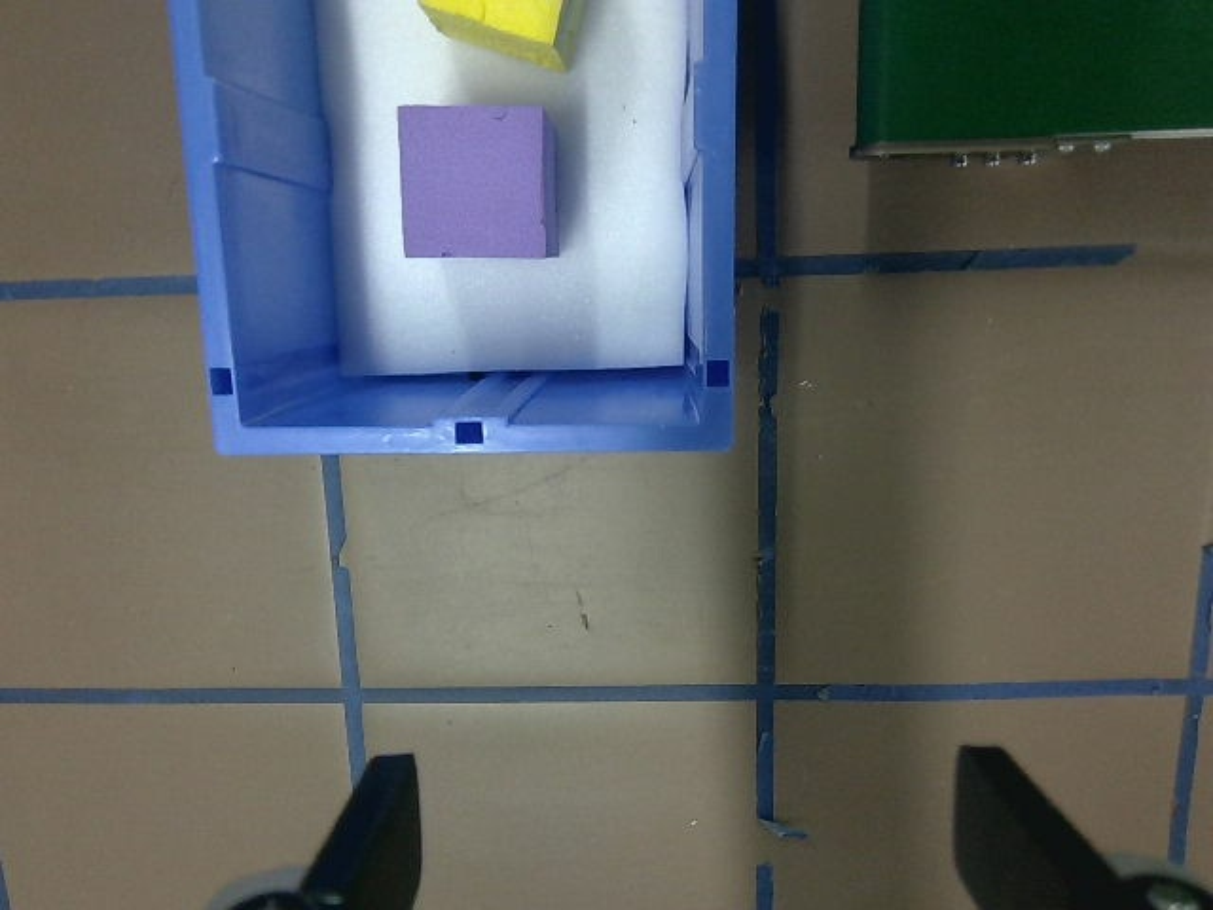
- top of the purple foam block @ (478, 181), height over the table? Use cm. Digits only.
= 9.1
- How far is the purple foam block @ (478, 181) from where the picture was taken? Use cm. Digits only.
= 36.4
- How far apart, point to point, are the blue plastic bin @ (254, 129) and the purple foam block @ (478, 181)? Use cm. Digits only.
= 9.0
